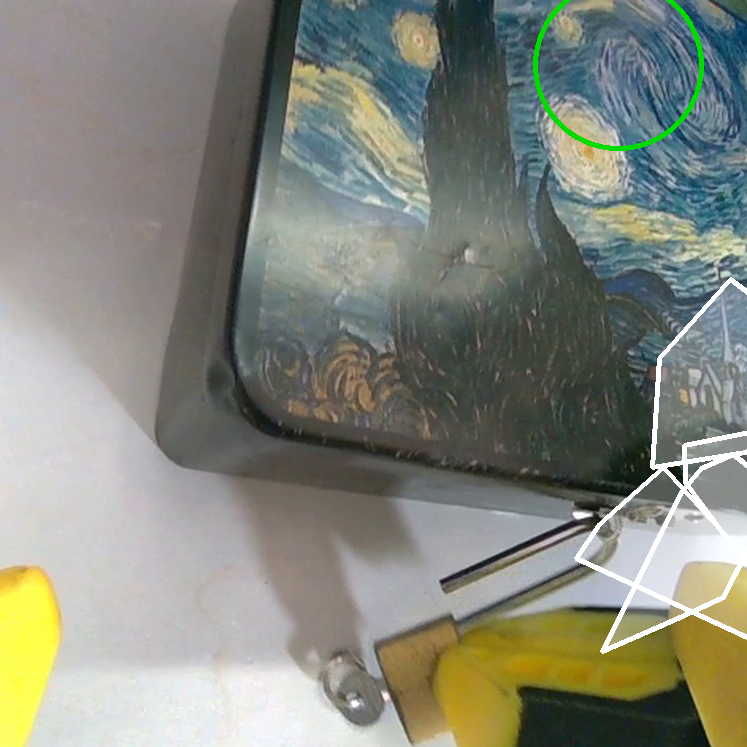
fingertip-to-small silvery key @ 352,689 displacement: 0.2 cm left / 10.4 cm down / 6.2 cm forward
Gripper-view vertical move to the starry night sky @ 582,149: up
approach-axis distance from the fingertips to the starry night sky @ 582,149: 10.8 cm
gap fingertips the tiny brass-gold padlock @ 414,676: 9.4 cm
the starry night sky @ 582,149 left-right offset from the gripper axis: 6.0 cm right
